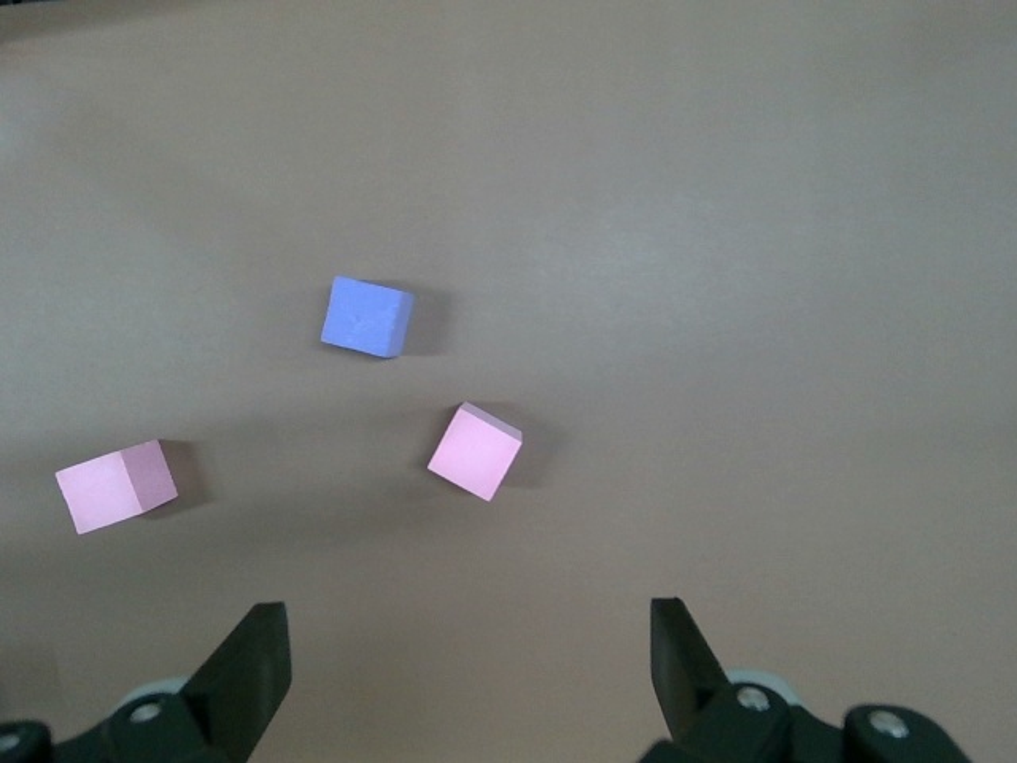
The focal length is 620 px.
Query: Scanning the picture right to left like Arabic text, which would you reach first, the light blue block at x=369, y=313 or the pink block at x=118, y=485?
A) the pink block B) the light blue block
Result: B)
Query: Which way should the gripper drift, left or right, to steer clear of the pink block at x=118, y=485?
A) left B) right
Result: B)
